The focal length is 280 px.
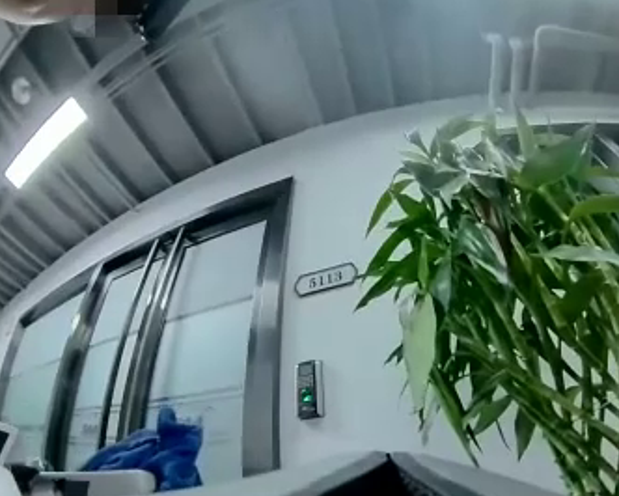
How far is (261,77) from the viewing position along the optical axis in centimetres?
202.7

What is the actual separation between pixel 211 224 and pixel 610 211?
1.947 meters

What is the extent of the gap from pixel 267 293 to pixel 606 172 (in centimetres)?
115.9

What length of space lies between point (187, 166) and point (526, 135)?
2648 millimetres

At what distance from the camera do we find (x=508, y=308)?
1.202 feet

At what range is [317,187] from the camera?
1.613m

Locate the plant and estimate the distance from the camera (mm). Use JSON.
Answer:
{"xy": [539, 306], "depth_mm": 294}

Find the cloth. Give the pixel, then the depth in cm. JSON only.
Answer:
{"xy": [146, 452], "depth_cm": 20.5}

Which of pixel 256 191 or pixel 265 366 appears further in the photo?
pixel 256 191

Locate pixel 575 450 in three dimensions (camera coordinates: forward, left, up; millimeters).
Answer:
(209, -363, -274)

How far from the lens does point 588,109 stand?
1.358 metres

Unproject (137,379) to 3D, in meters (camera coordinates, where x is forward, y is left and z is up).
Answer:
(1.262, 0.885, -0.586)

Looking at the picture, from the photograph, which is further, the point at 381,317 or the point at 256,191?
the point at 256,191

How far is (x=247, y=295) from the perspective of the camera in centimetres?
134.6

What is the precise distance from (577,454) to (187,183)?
9.345 feet

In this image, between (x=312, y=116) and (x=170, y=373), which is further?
(x=312, y=116)

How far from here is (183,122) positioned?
7.397 ft

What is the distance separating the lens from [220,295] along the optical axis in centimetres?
143.4

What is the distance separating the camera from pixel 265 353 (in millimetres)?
994
